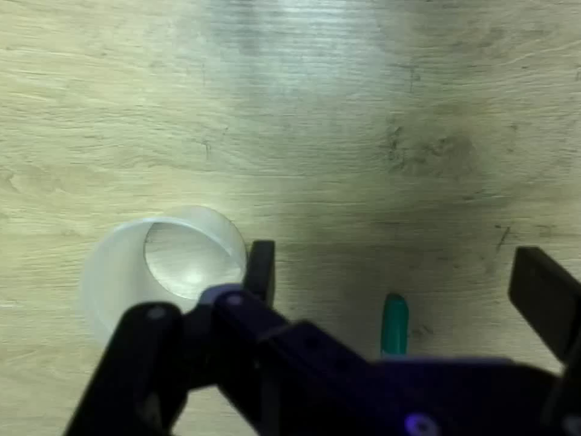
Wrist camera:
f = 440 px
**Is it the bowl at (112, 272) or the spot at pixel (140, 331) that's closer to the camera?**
the spot at pixel (140, 331)

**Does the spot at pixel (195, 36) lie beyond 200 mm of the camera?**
yes

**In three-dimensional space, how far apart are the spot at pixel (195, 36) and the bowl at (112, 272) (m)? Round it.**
0.18 m

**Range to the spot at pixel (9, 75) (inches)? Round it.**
13 in

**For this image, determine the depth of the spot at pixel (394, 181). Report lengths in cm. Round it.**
34 cm

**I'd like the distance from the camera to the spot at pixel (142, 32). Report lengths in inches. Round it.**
12 in

